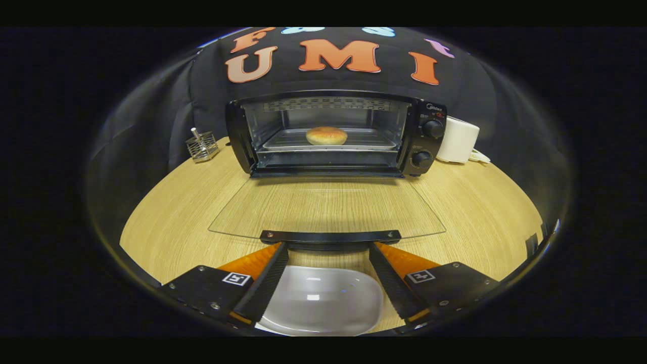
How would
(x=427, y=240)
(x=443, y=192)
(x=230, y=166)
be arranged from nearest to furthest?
(x=427, y=240) < (x=443, y=192) < (x=230, y=166)

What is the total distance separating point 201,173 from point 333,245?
0.412 m

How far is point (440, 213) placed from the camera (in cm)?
21.4

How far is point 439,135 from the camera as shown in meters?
0.198

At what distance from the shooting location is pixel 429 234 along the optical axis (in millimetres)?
186

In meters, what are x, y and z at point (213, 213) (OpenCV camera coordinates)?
(-0.201, 0.056, 0.228)

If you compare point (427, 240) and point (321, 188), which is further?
point (321, 188)

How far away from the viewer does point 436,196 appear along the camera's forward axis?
0.248 metres

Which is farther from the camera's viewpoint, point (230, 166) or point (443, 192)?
point (230, 166)

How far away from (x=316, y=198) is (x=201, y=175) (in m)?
0.334

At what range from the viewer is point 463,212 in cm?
20.9

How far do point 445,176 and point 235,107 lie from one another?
450 mm

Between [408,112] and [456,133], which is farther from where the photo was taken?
[456,133]

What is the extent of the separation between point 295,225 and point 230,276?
0.469 ft

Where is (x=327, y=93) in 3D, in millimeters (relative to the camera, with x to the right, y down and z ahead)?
(-1, -156, 207)

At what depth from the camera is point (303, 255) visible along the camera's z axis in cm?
17.2

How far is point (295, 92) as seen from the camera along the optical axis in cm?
20.7

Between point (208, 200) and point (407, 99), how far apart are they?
15.92 inches

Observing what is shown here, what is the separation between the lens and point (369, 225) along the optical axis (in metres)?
0.209

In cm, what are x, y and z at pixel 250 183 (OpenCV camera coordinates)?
(-15.1, -0.3, 29.3)

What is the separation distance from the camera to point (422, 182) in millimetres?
284

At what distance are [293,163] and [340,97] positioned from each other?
16.0 cm

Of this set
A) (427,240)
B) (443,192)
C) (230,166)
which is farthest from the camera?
(230,166)
